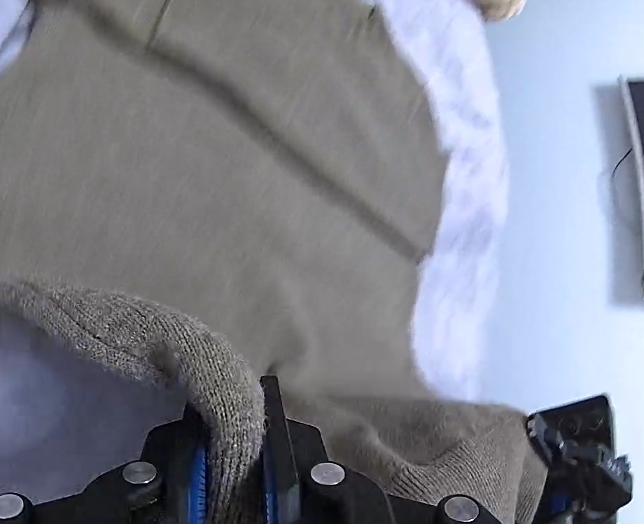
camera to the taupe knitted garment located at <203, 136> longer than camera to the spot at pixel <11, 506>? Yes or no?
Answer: Yes
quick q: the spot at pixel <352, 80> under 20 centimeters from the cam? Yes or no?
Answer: No
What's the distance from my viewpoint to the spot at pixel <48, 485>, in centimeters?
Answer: 16.4 centimeters
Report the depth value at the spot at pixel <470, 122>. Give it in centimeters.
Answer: 61.0 centimeters
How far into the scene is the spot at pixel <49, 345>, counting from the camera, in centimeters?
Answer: 17.4 centimeters
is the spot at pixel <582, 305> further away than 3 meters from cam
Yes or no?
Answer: No
